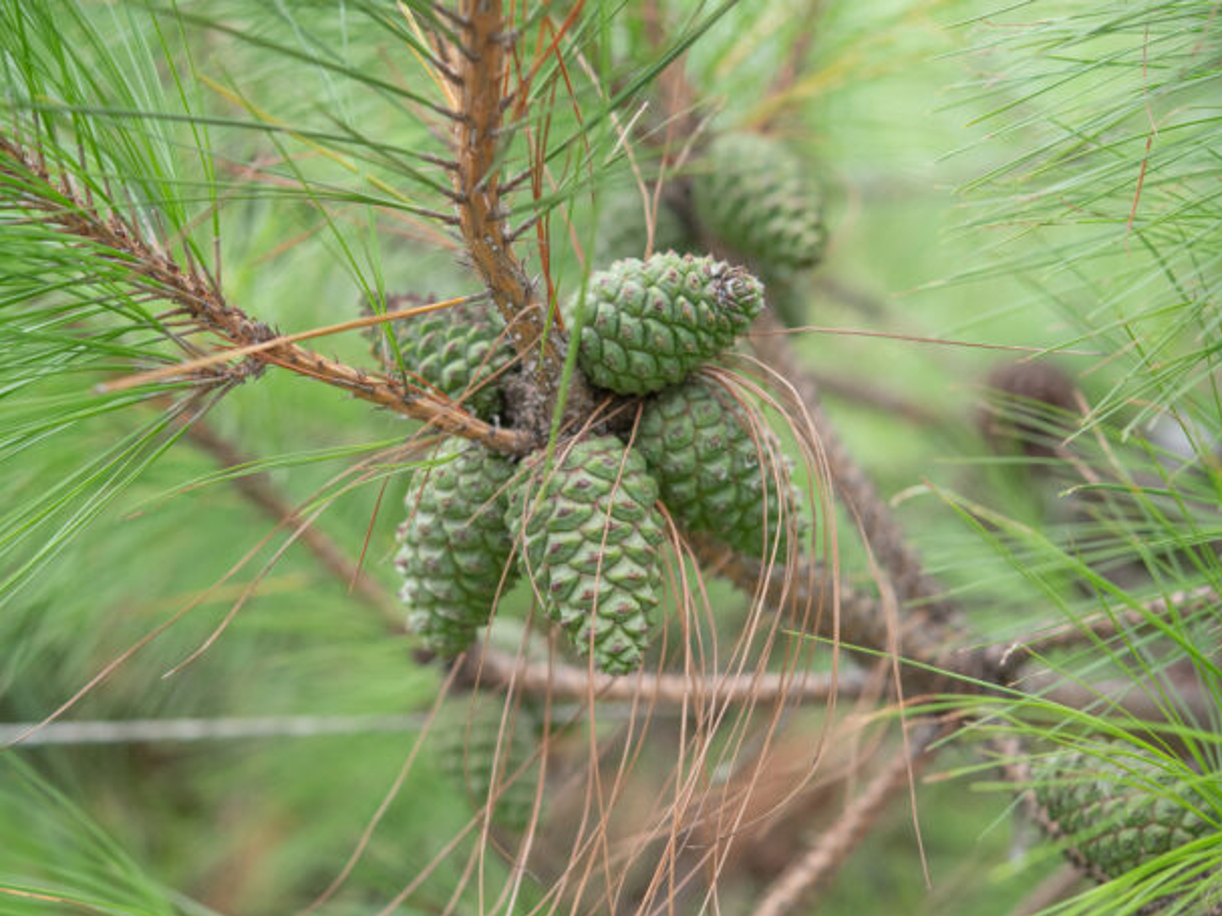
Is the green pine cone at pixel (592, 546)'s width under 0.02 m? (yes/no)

No.

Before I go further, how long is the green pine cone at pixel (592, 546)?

0.072 m.

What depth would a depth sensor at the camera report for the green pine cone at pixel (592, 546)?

0.449 m.

